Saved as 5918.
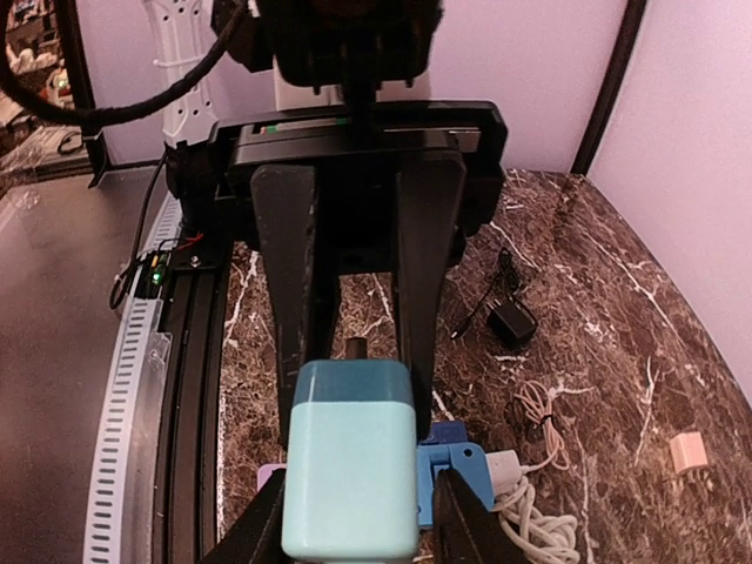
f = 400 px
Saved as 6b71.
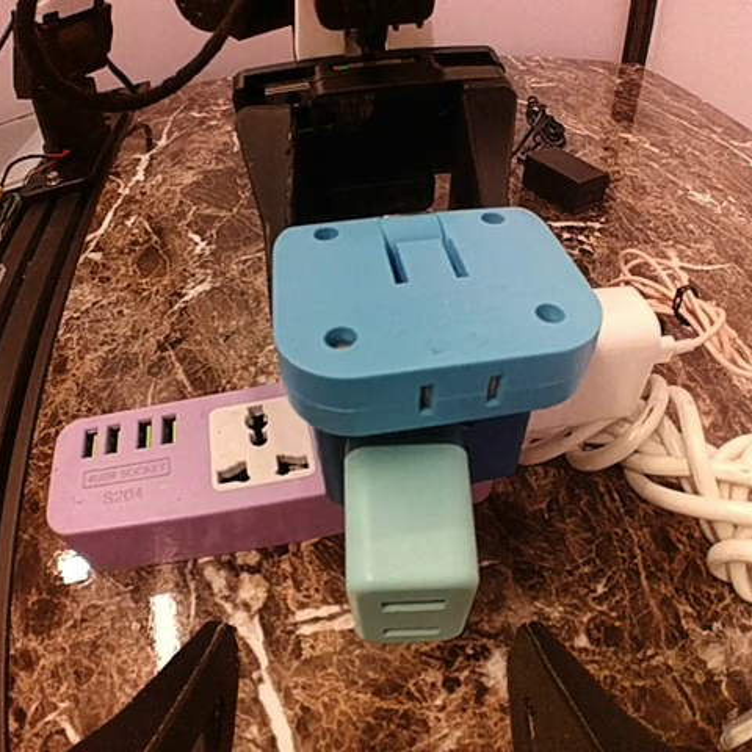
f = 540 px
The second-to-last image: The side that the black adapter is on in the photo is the right.
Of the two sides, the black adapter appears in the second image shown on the right.
